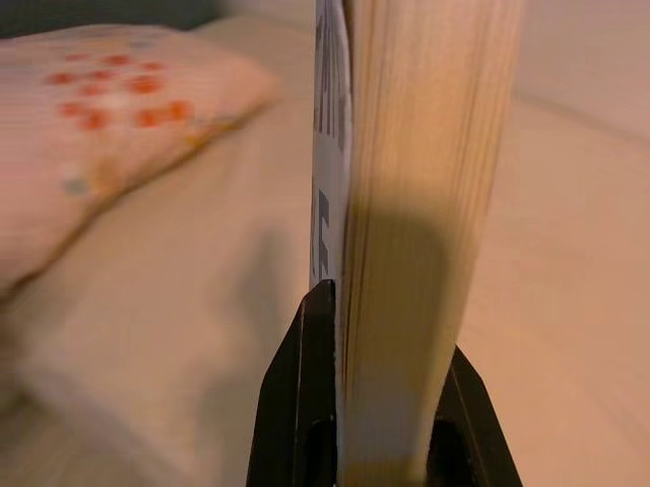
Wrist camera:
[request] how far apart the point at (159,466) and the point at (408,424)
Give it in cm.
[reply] Around 38.5 cm.
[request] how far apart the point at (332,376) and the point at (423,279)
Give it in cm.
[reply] Around 2.4 cm.
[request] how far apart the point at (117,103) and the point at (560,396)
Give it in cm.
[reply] Around 64.2 cm.
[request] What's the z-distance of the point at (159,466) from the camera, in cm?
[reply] Around 36.8 cm.
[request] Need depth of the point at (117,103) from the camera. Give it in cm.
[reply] Around 55.3 cm.
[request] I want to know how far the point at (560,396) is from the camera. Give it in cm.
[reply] Around 44.4 cm.
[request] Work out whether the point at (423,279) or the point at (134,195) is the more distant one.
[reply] The point at (134,195).
